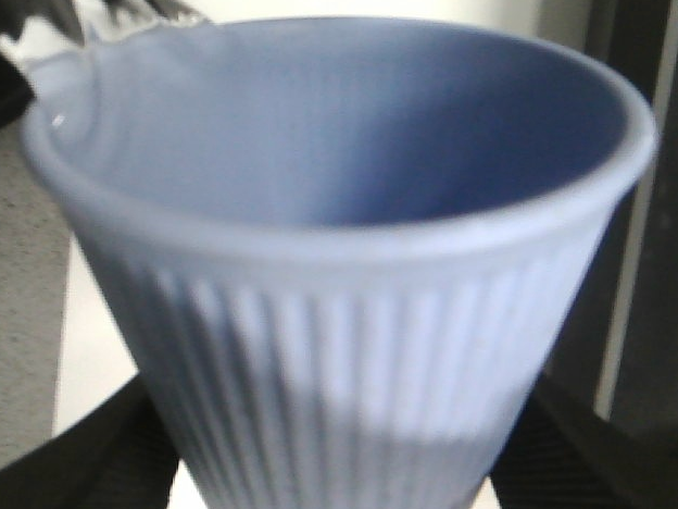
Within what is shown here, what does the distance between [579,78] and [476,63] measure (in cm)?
2.2

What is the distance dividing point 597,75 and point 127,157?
7.8 centimetres

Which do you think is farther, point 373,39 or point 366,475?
point 373,39

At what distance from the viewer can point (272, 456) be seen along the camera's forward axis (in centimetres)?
7.1

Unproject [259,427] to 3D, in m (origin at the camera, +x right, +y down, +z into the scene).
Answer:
(-0.010, 0.022, 0.068)

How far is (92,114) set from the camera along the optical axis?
3.31 inches

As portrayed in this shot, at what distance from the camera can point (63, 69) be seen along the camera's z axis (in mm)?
86

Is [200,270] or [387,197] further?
[387,197]

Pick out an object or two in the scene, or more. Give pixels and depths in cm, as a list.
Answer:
- cup (338, 265): 4.8 cm

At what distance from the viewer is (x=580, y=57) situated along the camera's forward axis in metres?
0.087

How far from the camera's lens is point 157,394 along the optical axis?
0.075 metres

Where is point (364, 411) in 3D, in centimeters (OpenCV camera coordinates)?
(0.3, 1.8, 6.3)

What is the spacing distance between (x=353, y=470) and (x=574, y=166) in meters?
0.056

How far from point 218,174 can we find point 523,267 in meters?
0.073

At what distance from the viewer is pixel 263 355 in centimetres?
5.7

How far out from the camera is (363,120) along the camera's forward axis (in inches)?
4.56

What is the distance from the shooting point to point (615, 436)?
76 millimetres

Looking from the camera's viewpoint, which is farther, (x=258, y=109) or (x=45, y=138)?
(x=258, y=109)
